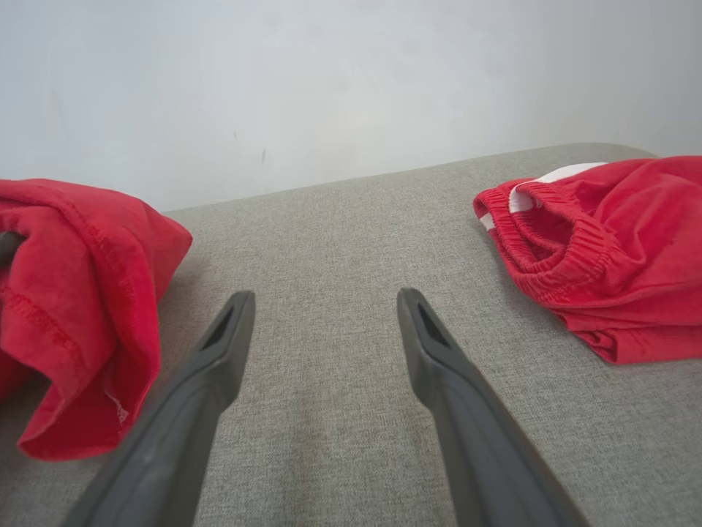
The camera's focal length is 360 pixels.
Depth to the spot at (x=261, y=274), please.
0.257 meters
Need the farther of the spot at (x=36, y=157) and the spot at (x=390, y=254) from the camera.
the spot at (x=36, y=157)
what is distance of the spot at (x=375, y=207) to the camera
0.323 meters
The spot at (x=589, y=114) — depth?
0.529 meters
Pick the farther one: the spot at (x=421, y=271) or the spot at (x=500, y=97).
the spot at (x=500, y=97)
